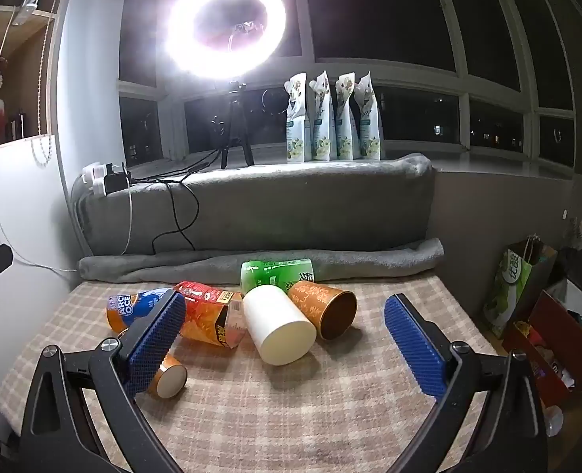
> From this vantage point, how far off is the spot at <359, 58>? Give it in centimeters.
Around 95 centimeters.
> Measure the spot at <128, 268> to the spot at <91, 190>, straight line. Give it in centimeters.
They're about 24 centimeters apart.
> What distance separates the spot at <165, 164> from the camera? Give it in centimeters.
Somewhere near 102 centimeters.
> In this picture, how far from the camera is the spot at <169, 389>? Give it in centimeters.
Estimated at 22 centimeters.
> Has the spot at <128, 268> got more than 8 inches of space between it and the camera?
yes
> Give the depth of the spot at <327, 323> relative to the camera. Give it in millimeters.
Depth: 334 millimeters.
